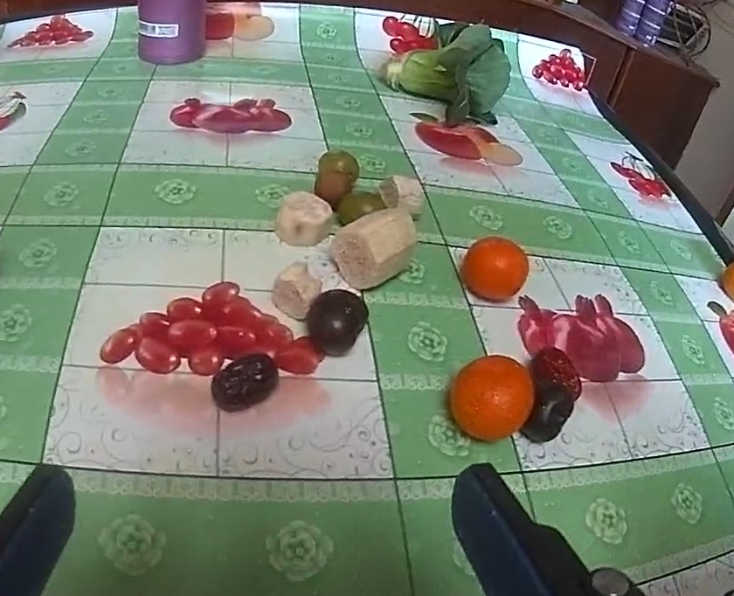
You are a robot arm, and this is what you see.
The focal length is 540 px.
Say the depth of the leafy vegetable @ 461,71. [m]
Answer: 0.410 m
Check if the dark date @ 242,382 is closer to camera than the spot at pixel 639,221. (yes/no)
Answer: yes
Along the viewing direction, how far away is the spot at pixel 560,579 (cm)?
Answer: 7.6 cm
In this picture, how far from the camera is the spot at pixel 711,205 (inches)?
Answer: 55.0 in
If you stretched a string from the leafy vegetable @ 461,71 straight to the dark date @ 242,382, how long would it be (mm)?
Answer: 330 mm
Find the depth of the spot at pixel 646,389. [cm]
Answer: 26.8 cm
